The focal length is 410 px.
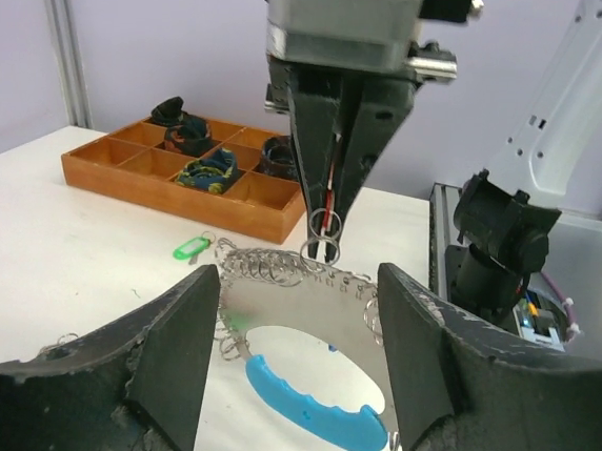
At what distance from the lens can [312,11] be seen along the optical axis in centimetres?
11.1

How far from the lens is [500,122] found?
2.174 feet

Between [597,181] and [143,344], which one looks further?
[597,181]

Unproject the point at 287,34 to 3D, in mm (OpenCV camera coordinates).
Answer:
(-4, -54, 116)

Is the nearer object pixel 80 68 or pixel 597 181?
pixel 597 181

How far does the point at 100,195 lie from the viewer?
0.596 metres

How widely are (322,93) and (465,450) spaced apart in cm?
13.3

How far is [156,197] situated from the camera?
0.562 m

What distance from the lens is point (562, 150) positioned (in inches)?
13.82

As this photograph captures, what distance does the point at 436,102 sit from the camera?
26.39 inches

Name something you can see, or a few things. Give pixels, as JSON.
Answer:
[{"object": "keyring", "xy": [231, 347]}]

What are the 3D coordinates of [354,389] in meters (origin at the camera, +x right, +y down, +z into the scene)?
(0.047, 0.145, 0.364)

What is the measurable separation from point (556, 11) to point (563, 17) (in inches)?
0.56

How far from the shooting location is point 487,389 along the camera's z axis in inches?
2.45

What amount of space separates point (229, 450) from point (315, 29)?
0.989ft

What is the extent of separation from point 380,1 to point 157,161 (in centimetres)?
58.9

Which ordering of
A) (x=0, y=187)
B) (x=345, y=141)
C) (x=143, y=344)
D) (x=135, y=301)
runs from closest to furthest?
1. (x=143, y=344)
2. (x=345, y=141)
3. (x=135, y=301)
4. (x=0, y=187)

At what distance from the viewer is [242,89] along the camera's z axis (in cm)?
74.4
